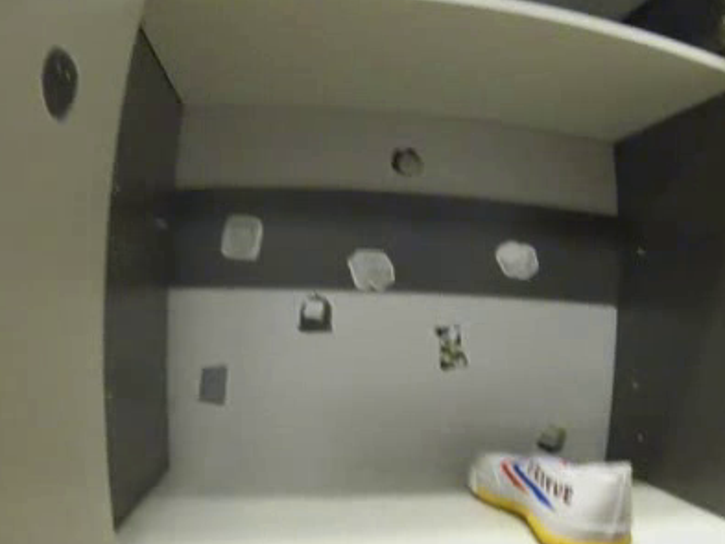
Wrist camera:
the depth at the shoe at <556, 500>?

Looks like 0.336 m.

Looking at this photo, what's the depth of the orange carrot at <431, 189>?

The camera can't see the orange carrot from here.

Range to point <714, 327>?

I'd say 0.435 m.

